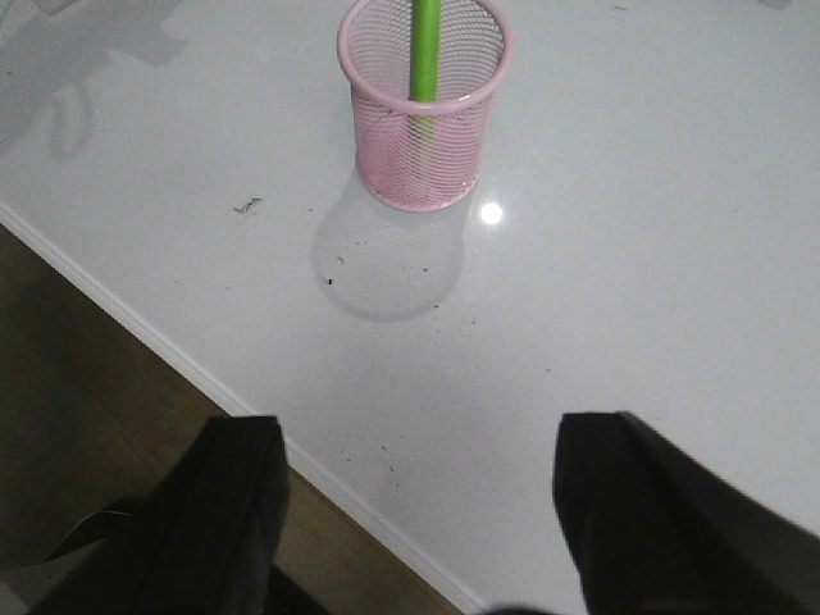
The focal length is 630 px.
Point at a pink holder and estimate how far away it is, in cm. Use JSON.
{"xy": [419, 147], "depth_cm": 33.9}
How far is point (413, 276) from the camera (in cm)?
37.6
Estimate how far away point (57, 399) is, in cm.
111.9
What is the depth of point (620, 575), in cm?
8.4
